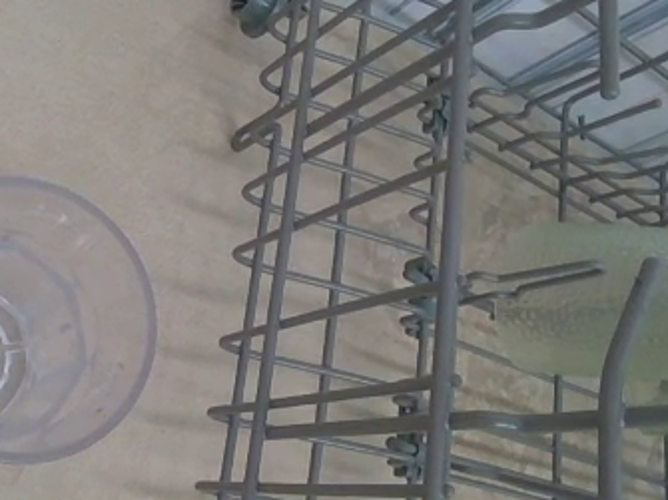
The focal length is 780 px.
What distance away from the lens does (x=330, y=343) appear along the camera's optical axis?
1.267ft

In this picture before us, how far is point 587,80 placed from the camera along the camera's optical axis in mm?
528

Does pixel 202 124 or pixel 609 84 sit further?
pixel 202 124

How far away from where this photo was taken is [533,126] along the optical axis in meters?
0.571

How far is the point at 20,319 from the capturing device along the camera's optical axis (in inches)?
11.70

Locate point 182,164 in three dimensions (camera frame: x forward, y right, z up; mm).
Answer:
(369, -73, 41)

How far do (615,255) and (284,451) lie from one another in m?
0.175

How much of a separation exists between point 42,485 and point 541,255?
10.00 inches

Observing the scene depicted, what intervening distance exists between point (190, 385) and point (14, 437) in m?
0.084

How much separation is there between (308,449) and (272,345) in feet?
0.344

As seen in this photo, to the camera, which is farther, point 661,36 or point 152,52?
point 661,36

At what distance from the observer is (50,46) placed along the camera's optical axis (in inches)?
13.35

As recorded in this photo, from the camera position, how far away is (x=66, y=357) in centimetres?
30.7

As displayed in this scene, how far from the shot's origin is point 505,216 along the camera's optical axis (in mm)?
521

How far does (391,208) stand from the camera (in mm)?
452

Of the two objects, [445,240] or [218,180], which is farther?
[218,180]

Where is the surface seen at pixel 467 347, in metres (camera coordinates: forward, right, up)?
(0.456, 0.074, -0.056)

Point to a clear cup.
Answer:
(10,319)
